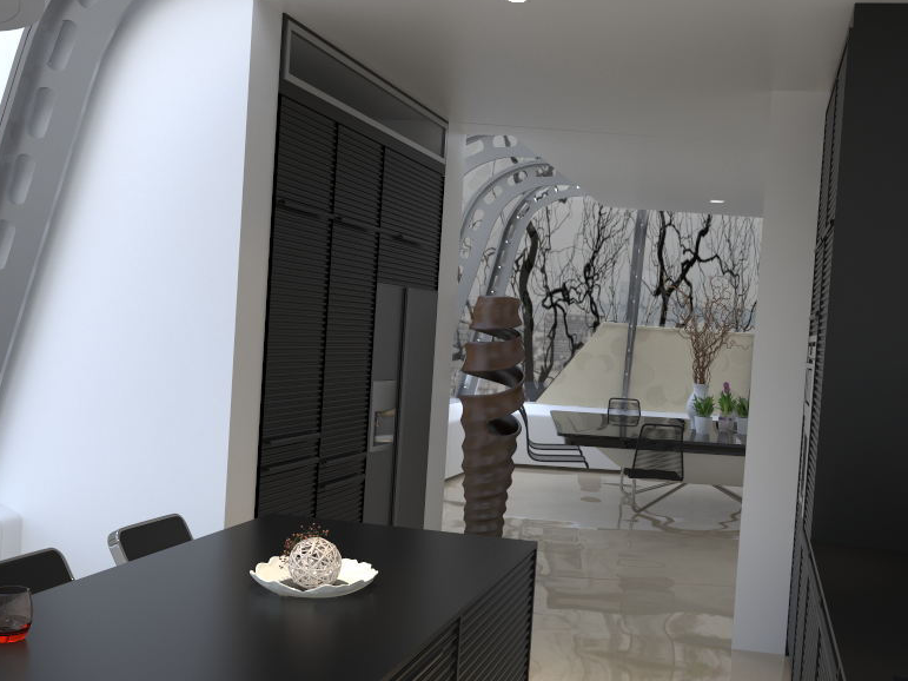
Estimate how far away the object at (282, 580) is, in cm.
284.7
